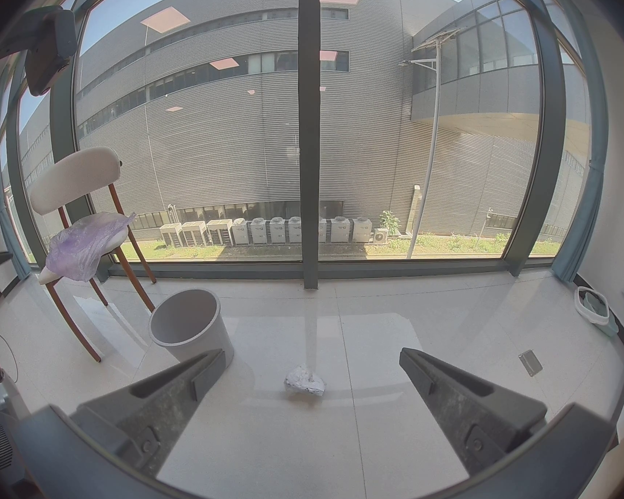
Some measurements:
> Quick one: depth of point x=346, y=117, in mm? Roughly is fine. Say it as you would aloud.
six hundred eighty-four millimetres
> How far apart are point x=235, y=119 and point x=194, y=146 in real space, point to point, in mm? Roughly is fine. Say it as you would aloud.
two hundred thirty-six millimetres
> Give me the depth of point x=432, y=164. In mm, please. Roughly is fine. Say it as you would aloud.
seven hundred fifty-seven millimetres
